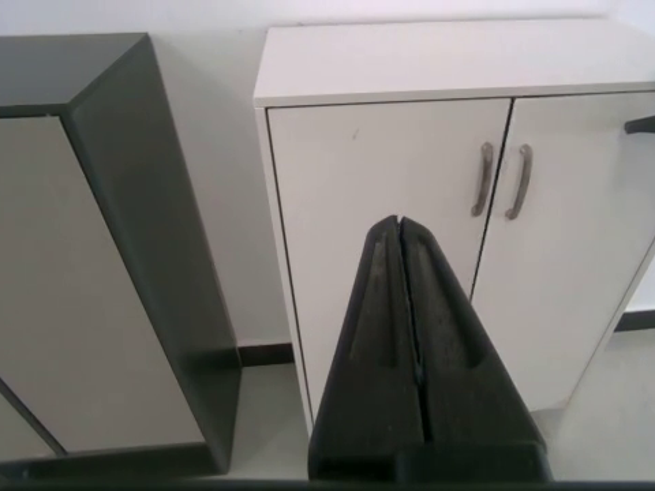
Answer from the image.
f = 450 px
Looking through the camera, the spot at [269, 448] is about 36.5 inches away.
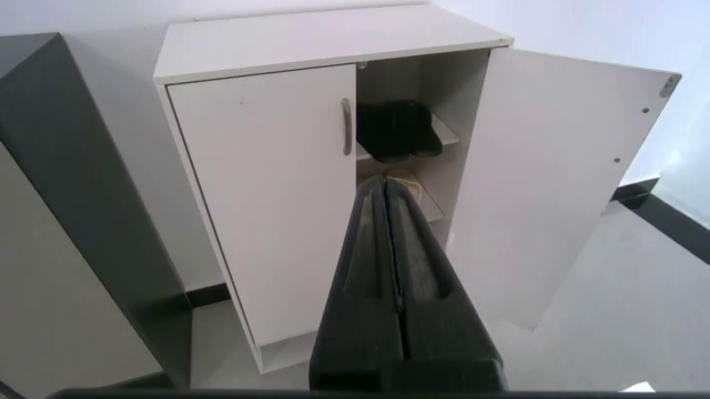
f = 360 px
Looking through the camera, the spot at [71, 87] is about 23.0 inches away.
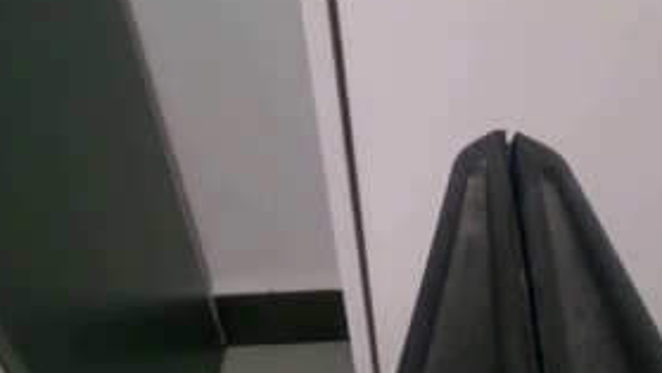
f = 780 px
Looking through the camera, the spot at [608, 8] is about 11.0 inches away.
